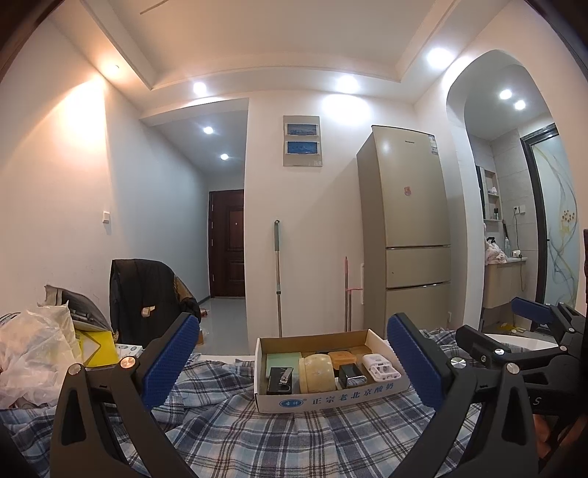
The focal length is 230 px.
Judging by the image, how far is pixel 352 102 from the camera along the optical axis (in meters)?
1.78

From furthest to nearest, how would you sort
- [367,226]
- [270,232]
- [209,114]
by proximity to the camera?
[209,114], [270,232], [367,226]

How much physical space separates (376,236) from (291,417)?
4.417 feet

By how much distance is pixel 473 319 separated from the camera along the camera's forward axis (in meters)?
1.35

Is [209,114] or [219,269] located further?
[219,269]

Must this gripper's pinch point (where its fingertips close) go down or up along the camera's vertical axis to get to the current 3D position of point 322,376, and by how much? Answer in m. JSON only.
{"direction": "down", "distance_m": 0.135}

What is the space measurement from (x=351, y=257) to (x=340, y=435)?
1.60 metres

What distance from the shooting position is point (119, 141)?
1484 mm

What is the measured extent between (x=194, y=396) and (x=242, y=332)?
236.5 cm

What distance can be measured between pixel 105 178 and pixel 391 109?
2.76 meters

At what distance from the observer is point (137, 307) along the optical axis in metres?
1.15

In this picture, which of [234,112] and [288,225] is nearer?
[288,225]

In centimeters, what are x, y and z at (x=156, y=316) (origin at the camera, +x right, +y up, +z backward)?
(-85.0, -42.0, -117.2)

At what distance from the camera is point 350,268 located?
173.7 cm

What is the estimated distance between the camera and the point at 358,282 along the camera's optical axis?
5.685ft

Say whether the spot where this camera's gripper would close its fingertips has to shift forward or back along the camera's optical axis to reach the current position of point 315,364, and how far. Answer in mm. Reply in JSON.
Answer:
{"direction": "forward", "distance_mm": 146}

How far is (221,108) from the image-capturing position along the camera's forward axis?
6.217 feet

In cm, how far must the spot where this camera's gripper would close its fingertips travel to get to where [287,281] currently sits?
161.2

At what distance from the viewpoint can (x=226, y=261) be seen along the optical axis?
4.25 metres

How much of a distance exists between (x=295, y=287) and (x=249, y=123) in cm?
146.1

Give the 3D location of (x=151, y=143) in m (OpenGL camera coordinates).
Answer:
(-1.687, 1.234, -2.077)

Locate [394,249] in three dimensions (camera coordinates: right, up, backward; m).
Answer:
(0.607, -0.005, -1.275)

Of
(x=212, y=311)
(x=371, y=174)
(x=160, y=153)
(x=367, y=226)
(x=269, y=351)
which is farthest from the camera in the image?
(x=212, y=311)

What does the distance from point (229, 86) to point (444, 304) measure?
2533mm

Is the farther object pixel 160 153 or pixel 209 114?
pixel 160 153

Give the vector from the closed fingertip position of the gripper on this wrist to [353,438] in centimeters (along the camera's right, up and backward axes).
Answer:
(7.2, -19.3, -6.2)

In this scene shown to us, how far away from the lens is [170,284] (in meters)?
1.29
